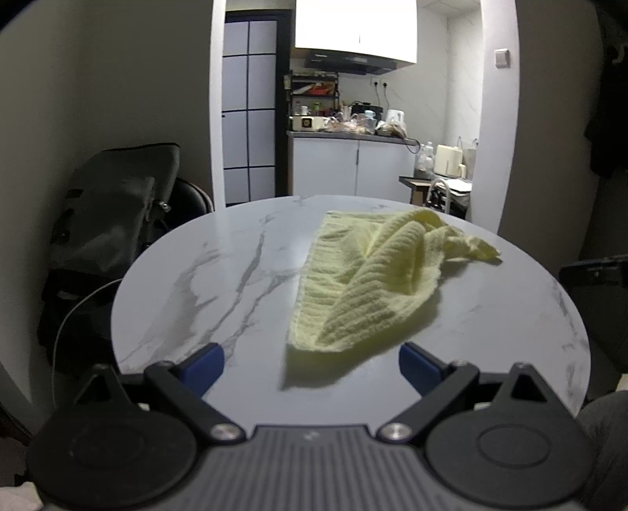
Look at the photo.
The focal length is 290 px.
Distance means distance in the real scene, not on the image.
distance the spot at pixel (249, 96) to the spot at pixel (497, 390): 2.7 m
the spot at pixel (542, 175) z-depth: 1.0 m
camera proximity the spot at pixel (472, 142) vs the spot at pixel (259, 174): the spot at pixel (472, 142)
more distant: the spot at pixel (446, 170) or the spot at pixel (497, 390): the spot at pixel (446, 170)
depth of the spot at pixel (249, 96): 2.2 m
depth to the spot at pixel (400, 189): 2.2 m
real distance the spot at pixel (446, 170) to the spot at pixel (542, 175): 1.1 m
